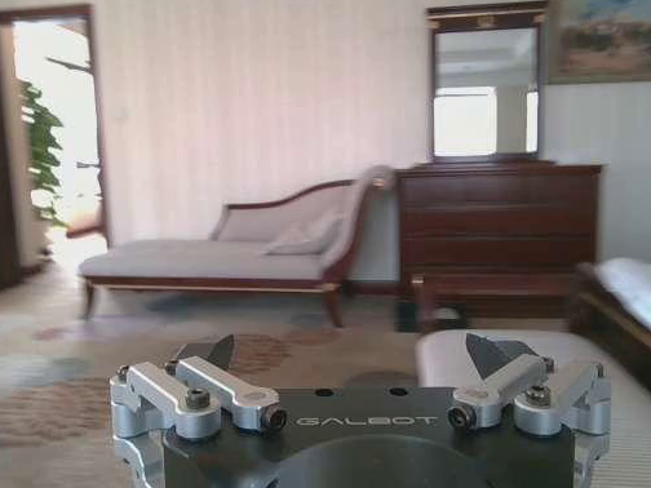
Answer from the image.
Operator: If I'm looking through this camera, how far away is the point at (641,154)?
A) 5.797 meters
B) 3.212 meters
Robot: B
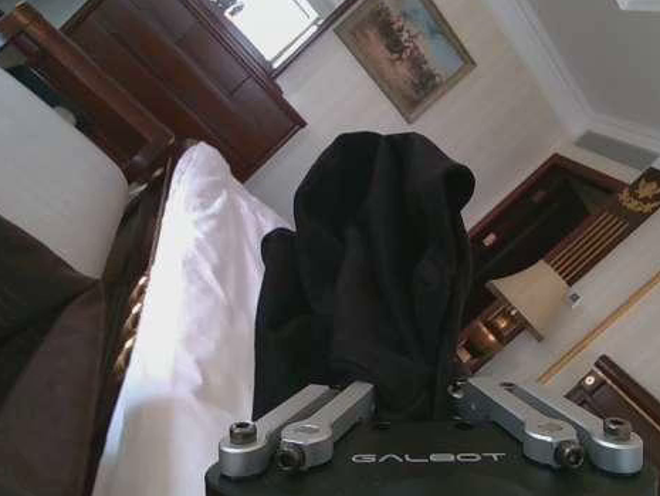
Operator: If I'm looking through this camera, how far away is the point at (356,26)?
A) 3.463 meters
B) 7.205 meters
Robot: A
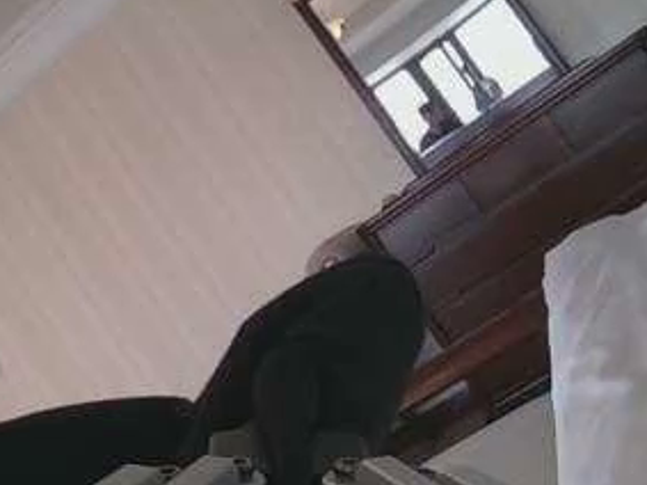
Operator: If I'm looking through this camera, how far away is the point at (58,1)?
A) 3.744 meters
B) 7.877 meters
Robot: A
